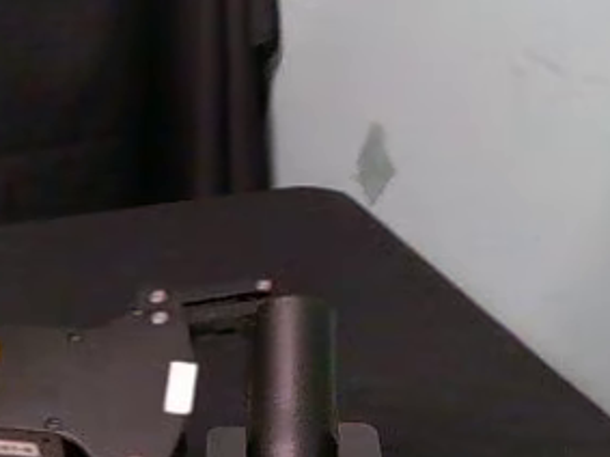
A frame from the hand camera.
The camera is separated from point (335, 24) by 77.4 centimetres.
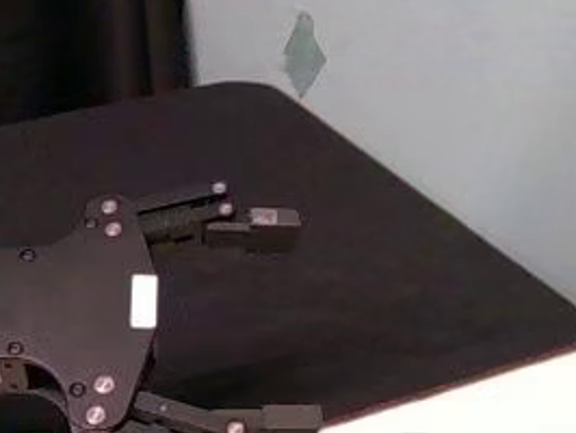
The camera is separated from point (436, 120) by 57.5 centimetres.
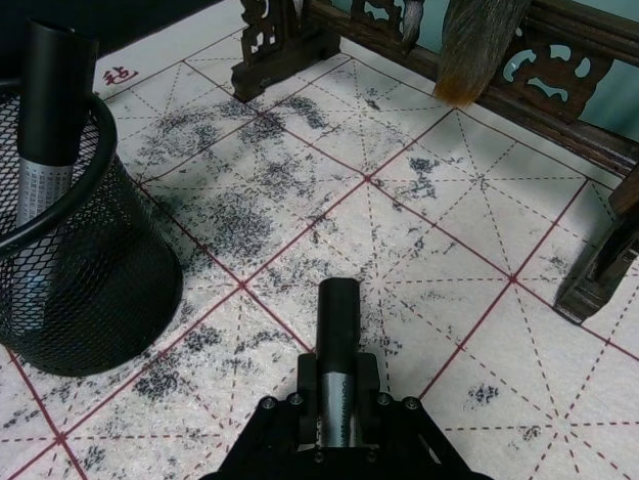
The camera is separated from point (217, 49) by 33.3 centimetres.
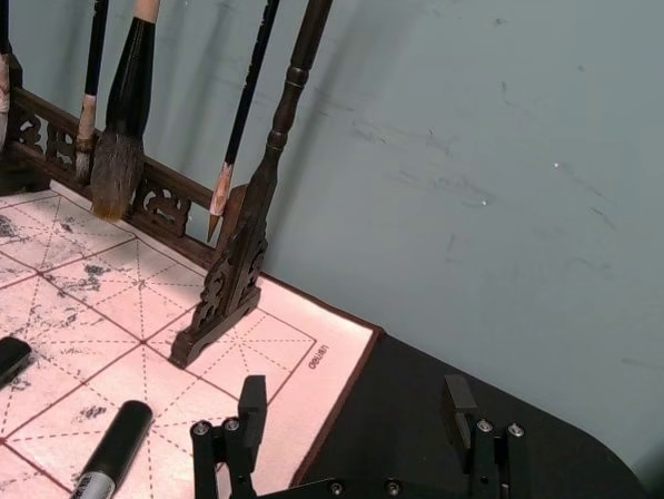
The camera is separated from point (389, 65) by 35.7 centimetres.
